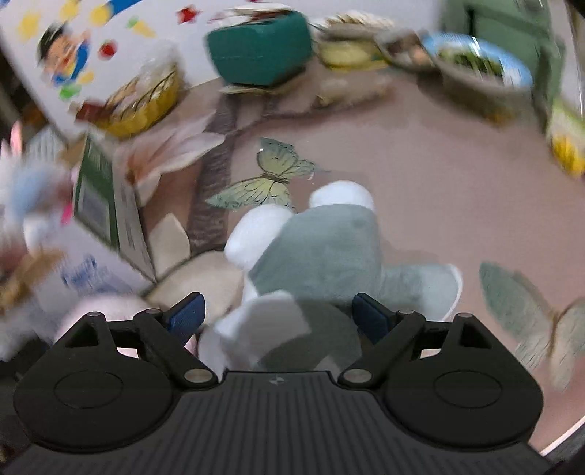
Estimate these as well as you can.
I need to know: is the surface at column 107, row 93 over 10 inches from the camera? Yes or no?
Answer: yes
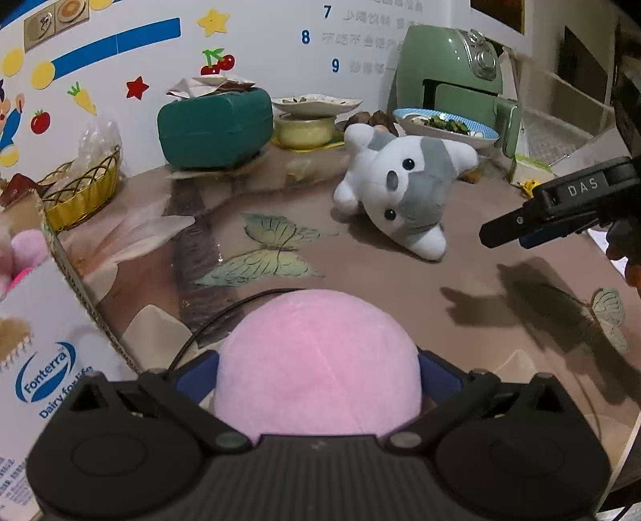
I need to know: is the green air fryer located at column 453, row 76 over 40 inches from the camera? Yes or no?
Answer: no
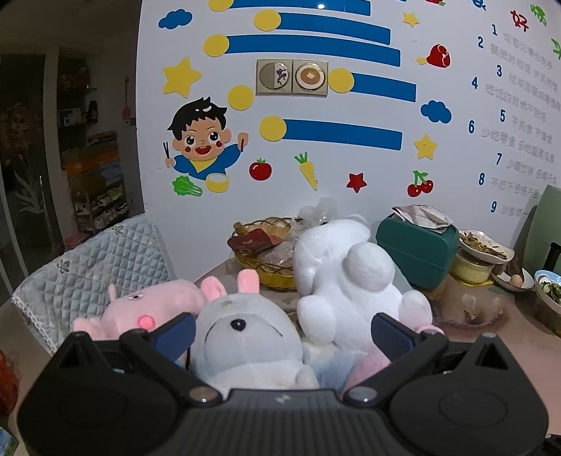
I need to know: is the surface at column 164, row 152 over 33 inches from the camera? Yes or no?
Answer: no
